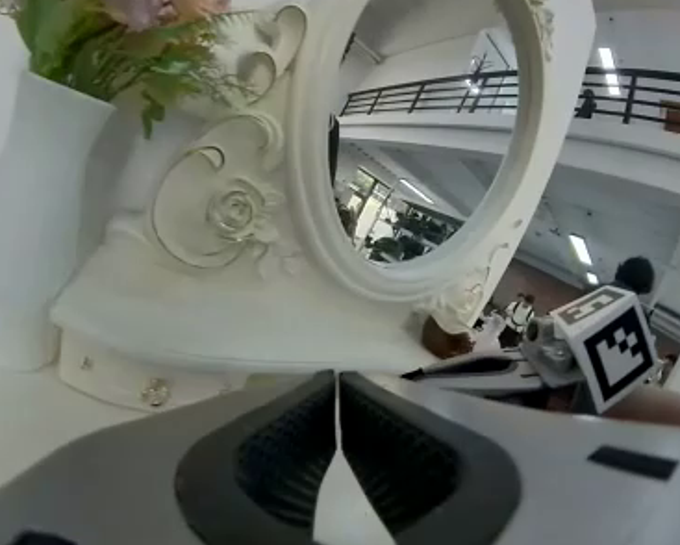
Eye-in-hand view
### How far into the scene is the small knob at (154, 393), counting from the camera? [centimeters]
21.0 centimeters.

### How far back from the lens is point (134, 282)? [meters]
0.244 meters.

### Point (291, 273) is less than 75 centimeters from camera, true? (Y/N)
Y.

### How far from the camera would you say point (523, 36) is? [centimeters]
39.4 centimeters.

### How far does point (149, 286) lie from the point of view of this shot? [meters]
0.256 meters.

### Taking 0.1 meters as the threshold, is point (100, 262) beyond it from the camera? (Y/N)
Y.

